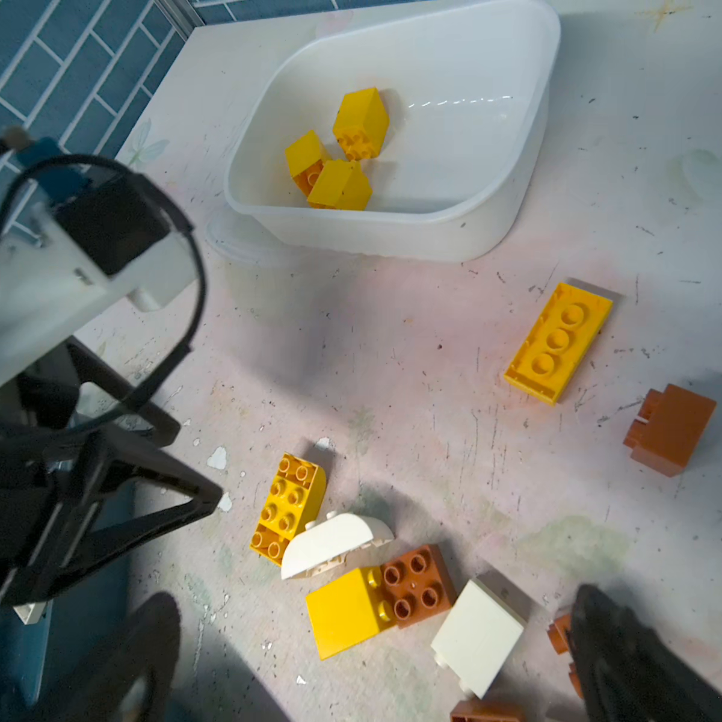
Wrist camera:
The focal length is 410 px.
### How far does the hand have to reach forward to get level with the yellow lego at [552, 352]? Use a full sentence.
Depth-wise, along the approach, the yellow lego at [552, 352] lies in front of the fingers by 6.1 in.

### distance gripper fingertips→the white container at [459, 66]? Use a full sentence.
From the end effector fingertips to the white container at [459, 66] it is 14.1 in.

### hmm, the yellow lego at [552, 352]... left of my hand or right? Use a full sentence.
Relative to the end effector, the yellow lego at [552, 352] falls on the right.

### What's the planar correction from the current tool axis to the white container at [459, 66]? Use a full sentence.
The alignment correction needed for the white container at [459, 66] in the gripper's own frame is 3.0 in to the right and 5.8 in up.

